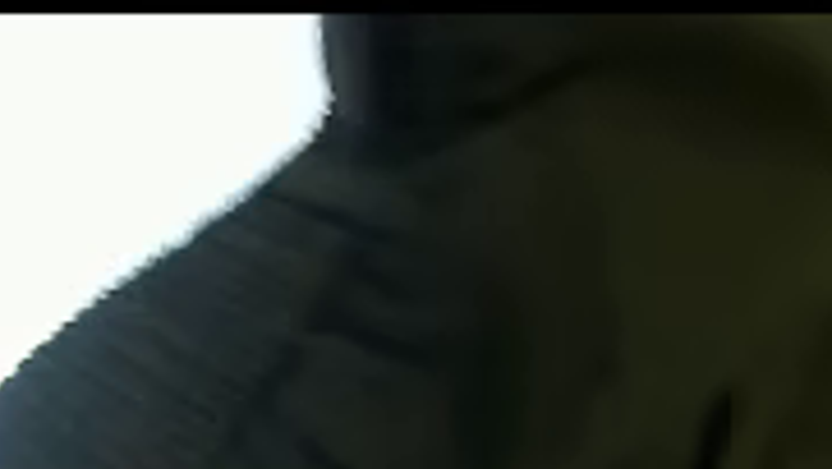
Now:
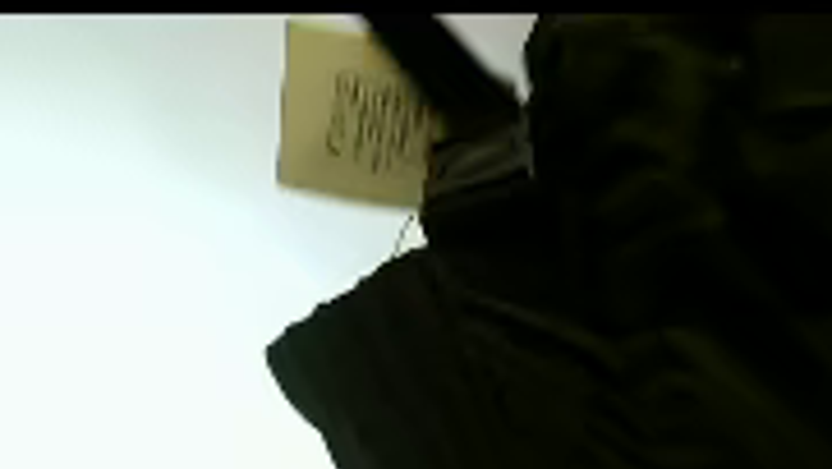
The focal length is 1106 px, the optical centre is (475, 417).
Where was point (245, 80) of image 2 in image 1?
out of view
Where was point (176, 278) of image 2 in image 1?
out of view
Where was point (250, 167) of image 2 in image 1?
out of view
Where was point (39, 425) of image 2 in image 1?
out of view
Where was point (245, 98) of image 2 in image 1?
out of view
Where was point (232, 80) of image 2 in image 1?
out of view
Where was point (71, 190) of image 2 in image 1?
out of view
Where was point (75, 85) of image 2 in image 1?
out of view
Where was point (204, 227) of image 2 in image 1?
out of view
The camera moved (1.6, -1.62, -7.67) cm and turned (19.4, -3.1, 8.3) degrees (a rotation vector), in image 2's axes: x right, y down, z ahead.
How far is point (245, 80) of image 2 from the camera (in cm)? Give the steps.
Match in image 1: out of view, so can't triangulate
Estimated depth ≈ 39.0 cm
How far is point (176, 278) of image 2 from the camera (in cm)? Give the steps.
Match in image 1: out of view, so can't triangulate
Estimated depth ≈ 36.3 cm
